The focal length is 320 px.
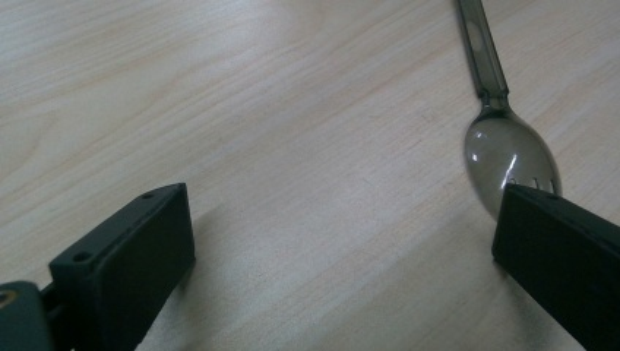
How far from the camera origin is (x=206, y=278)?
9.6 centimetres

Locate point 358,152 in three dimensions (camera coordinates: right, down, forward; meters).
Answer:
(0.018, -0.008, 0.115)

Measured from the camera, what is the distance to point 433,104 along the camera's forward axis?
125mm

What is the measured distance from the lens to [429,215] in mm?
105

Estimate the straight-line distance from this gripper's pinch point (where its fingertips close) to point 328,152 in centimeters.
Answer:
1.6

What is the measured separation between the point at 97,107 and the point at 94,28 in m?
0.048

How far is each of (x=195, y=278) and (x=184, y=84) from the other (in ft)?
0.257

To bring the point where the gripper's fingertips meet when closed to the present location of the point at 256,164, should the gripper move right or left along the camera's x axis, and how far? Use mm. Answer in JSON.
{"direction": "left", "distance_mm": 29}

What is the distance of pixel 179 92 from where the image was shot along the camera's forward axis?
0.128m

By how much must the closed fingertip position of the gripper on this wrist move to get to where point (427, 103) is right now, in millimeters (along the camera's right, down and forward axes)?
(37, -36, 12)

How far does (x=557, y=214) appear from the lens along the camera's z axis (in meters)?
0.068

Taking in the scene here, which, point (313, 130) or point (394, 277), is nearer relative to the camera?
point (394, 277)

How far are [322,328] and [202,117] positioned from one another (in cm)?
8.6

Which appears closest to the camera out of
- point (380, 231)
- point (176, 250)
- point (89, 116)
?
point (176, 250)

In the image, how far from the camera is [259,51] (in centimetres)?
13.8

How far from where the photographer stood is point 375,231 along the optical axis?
0.102m

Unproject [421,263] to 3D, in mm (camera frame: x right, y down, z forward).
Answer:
(35, 27, 98)

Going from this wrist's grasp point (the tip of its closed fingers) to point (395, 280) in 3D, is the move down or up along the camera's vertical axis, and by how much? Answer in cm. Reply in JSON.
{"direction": "down", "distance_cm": 2.4}

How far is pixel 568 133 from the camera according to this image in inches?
4.68

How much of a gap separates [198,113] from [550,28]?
0.161 metres

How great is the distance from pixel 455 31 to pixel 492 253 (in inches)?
3.97

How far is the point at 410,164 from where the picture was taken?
0.113 m

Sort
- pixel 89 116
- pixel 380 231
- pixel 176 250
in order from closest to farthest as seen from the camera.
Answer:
pixel 176 250
pixel 380 231
pixel 89 116

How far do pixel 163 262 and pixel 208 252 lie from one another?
28mm

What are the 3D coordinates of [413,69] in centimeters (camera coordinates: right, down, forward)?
(4.3, -4.5, 13.3)

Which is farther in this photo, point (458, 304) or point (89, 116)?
point (89, 116)

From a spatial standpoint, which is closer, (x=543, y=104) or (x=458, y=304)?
(x=458, y=304)
